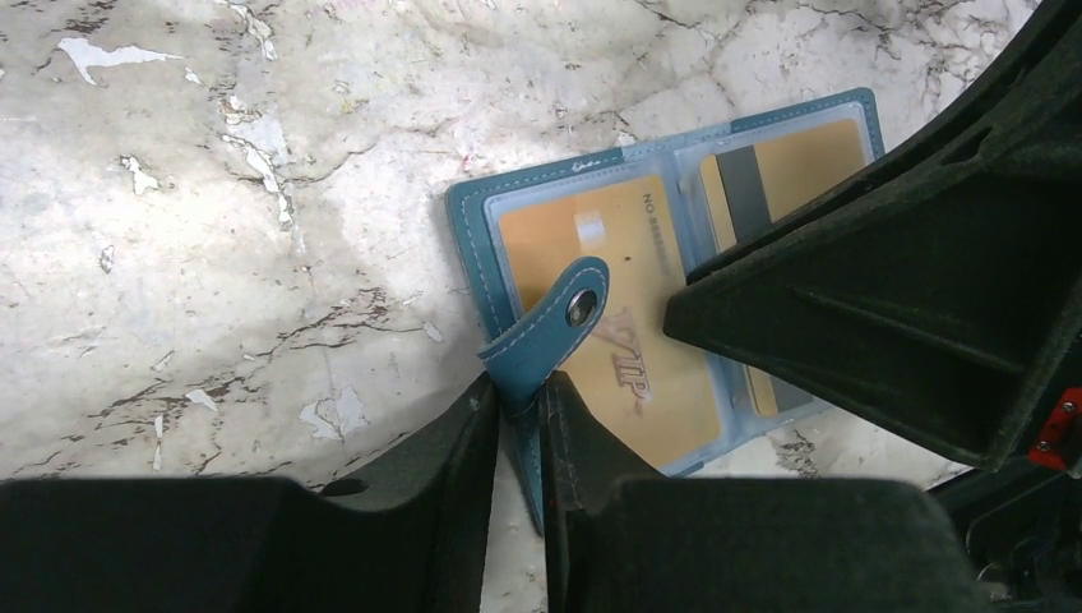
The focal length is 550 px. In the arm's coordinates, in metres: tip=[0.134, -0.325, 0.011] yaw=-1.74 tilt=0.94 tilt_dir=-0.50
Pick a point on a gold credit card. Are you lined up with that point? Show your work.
Gold credit card: pixel (641, 373)
Where the gripper would land, going straight down: (519, 382)
Error right in the picture ≈ 0.038 m
Error up in the picture ≈ 0.001 m
Picture right, in the arm's axes = (cos(yaw), sin(yaw)) = (cos(-1.74), sin(-1.74)) = (-0.168, -0.986)
Picture up, in the arm's axes = (-sin(yaw), cos(yaw)) = (0.986, -0.168)
Move = error right × picture right + error up × picture up = 0.038 × (-0.168, -0.986) + 0.001 × (0.986, -0.168) = (-0.005, -0.038) m
Goal = tip + move = (0.134, -0.325) + (-0.005, -0.038) = (0.129, -0.363) m
Distance to move = √((-0.005)² + (-0.038)²) = 0.038 m
Lined up (within 0.02 m)? 0.038 ≥ 0.02, so no
